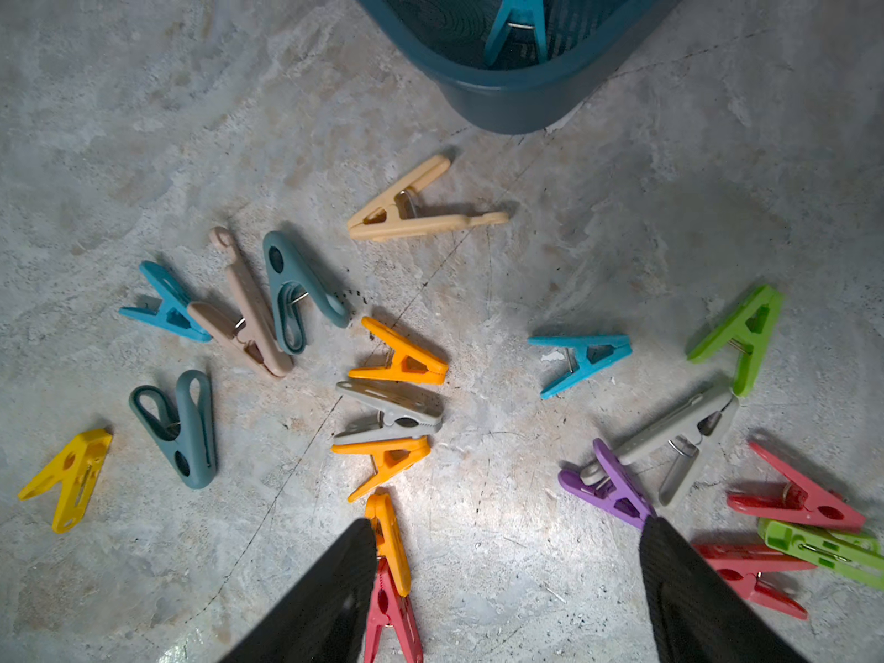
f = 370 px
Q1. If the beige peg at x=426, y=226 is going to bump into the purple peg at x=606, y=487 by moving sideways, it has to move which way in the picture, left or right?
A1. right

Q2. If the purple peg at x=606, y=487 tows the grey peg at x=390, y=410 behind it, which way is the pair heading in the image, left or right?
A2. right

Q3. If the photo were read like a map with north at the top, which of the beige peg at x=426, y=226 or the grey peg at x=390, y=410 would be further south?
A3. the grey peg

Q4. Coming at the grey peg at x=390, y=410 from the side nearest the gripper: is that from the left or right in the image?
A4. right

